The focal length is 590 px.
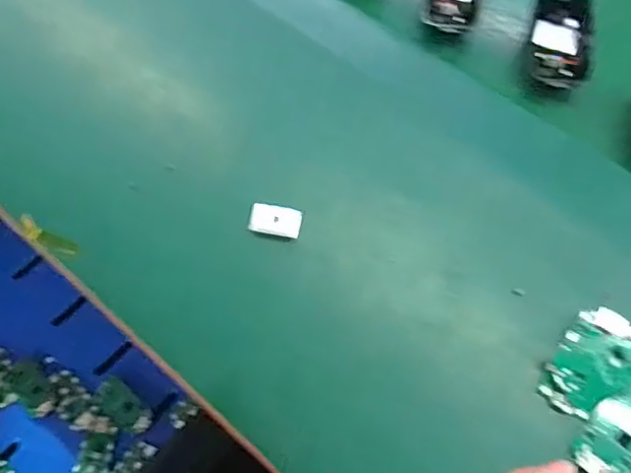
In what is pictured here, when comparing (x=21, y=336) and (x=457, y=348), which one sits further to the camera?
(x=21, y=336)

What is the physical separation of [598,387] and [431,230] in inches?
5.25

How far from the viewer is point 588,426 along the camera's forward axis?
332 millimetres

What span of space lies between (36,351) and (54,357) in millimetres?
21

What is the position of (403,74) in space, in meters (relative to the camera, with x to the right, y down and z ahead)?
(0.070, -0.129, 0.468)

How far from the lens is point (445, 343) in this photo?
0.36 meters

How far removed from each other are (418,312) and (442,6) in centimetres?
24.6

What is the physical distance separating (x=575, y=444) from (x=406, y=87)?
0.910 feet

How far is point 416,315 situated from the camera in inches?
14.34

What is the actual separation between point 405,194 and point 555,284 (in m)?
0.11

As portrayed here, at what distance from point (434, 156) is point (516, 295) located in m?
0.12

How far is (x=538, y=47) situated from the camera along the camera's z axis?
441mm

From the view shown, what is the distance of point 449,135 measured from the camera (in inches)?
17.50

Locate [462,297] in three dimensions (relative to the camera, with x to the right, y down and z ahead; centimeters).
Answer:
(9.1, 3.8, 36.7)

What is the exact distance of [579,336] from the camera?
13.76 inches

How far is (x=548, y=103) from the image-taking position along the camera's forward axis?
0.45 m

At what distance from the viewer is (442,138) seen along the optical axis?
0.44m

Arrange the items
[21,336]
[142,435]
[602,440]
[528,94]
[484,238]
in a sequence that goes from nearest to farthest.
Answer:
[602,440] < [484,238] < [528,94] < [142,435] < [21,336]

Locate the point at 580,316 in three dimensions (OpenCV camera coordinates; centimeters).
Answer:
(15.8, 4.8, 35.5)

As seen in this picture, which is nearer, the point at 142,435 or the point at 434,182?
the point at 434,182

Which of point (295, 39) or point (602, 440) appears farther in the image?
point (295, 39)

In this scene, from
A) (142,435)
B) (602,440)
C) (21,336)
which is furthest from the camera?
(21,336)

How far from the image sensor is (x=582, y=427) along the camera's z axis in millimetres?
332
